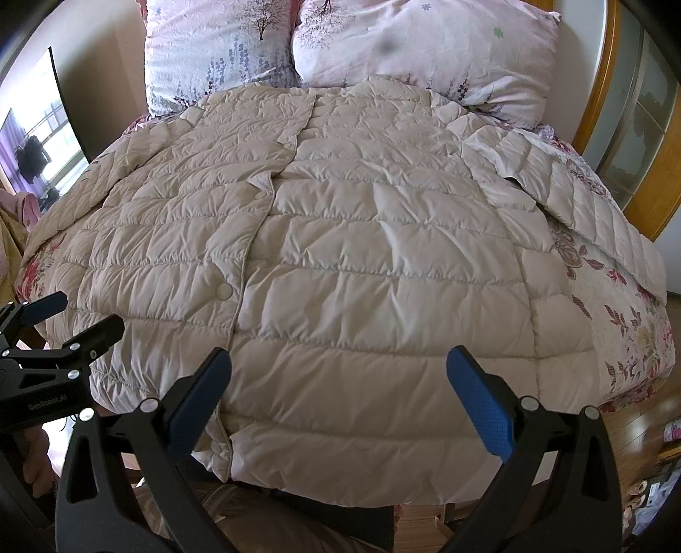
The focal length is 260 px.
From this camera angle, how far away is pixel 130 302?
141 millimetres

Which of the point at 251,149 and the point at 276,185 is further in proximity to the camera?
the point at 251,149

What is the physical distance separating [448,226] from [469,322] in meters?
0.07

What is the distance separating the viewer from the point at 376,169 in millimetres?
209

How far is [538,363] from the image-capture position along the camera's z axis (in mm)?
117

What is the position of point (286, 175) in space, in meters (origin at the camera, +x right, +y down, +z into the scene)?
(-0.045, -0.086, 0.203)

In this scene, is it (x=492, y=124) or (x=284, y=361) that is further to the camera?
(x=492, y=124)

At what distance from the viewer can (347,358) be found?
0.12 meters

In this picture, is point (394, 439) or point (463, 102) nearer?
point (394, 439)

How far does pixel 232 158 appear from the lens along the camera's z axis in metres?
0.23

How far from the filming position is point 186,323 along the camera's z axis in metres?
0.13

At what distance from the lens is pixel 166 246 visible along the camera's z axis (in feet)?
0.54

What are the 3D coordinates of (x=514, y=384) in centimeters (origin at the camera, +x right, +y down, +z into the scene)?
(9.4, 5.7, 10.9)

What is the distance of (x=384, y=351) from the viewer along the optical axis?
12.3cm

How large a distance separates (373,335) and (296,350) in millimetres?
39

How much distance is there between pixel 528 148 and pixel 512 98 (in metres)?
0.16

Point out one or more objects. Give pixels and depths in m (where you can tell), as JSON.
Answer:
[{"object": "wooden-framed door", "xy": [630, 128]}, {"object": "round snap button", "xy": [223, 291], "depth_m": 0.141}]

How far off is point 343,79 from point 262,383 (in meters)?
0.47
